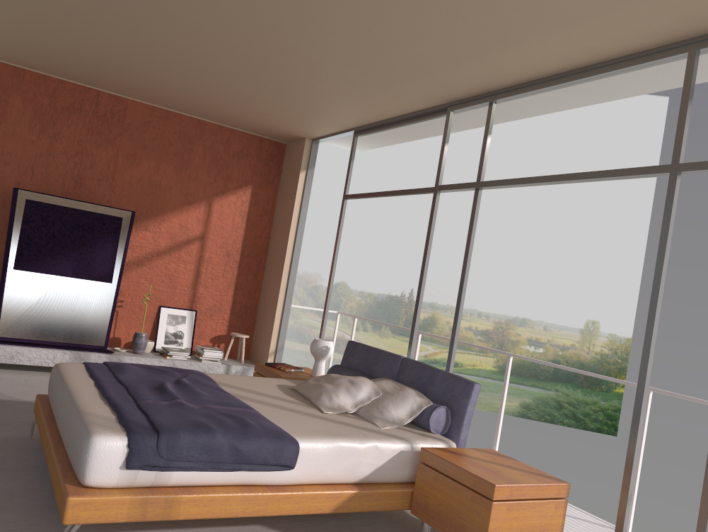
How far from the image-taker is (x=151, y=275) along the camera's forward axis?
7.50 metres

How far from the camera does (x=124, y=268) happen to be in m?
7.34

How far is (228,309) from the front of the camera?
8.00 metres

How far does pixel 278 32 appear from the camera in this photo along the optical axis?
4570mm

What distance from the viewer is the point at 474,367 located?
23821 millimetres

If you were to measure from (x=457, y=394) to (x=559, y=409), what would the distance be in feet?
68.2

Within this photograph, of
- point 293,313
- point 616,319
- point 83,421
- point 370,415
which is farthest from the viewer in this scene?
point 293,313

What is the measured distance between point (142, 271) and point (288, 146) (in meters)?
2.45

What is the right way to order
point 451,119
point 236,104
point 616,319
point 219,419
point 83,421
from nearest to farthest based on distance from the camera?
point 83,421 → point 219,419 → point 451,119 → point 236,104 → point 616,319

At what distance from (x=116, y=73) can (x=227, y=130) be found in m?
1.74

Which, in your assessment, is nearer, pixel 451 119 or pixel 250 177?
pixel 451 119

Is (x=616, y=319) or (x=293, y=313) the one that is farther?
(x=293, y=313)

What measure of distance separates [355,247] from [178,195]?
56.9ft

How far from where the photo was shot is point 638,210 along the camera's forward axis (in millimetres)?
23284

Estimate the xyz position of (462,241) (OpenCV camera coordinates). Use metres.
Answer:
(4.20, -0.95, 24.18)

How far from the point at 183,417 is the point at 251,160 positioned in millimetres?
5249

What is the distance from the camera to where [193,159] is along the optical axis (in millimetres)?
7677

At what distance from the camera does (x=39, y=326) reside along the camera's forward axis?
21.3 ft

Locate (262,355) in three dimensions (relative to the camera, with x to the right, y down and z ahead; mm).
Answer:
(-1153, 1118, 7861)

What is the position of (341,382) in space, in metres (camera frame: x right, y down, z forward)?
(-0.09, 0.83, 4.47)

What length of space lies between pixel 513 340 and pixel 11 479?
71.1 ft

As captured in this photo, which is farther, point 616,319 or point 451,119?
point 616,319

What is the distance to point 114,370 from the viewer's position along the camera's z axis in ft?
14.0
